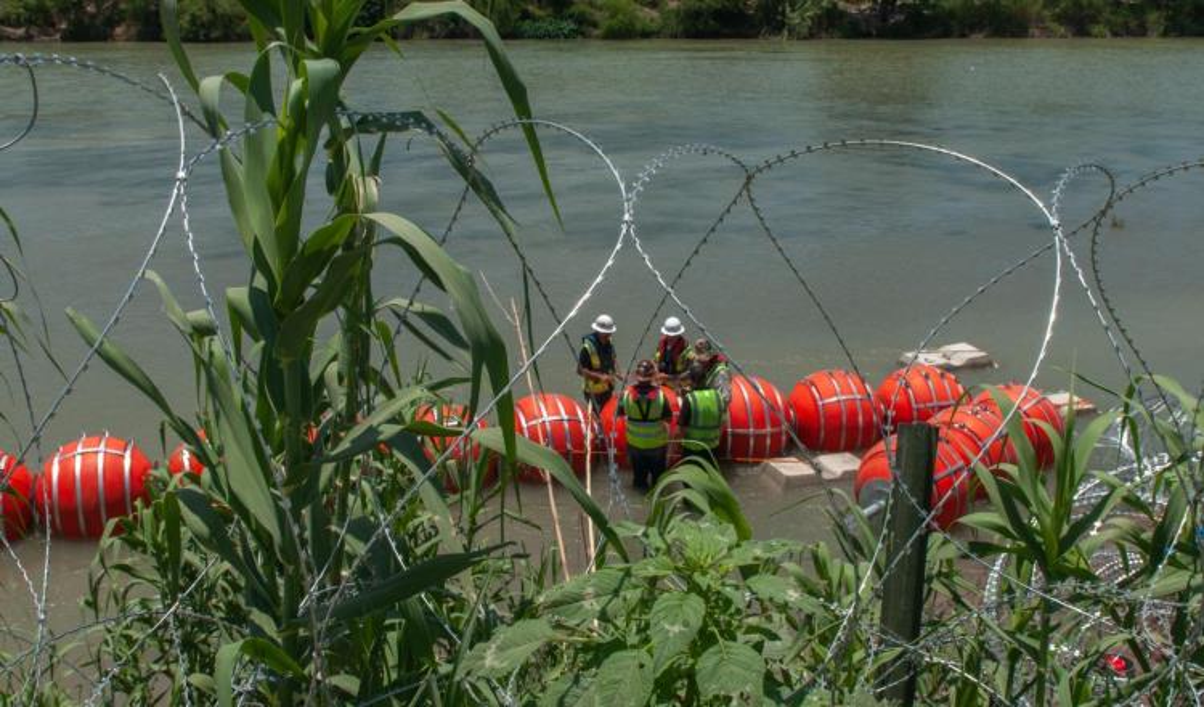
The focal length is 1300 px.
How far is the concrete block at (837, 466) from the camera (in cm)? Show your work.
Edges: (814, 463), (860, 459)
Physical size: about 30.4 cm
Size in the image = sqrt((860 - 814)^2 + (463 - 459)^2) = 46 px
Depth = focal length * physical size / size in the image = 1300 * 30.4 / 46 = 859.1 cm
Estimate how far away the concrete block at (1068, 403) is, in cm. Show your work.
Edges: (1046, 395), (1094, 412)
Physical size: about 37.0 cm
Size in the image = sqrt((1094 - 1046)^2 + (412 - 395)^2) = 51 px
Depth = focal length * physical size / size in the image = 1300 * 37.0 / 51 = 943.1 cm
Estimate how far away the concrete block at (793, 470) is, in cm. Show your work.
Edges: (763, 475), (815, 469)
Physical size: about 33.9 cm
Size in the image = sqrt((815 - 763)^2 + (475 - 469)^2) = 52 px
Depth = focal length * physical size / size in the image = 1300 * 33.9 / 52 = 847.5 cm
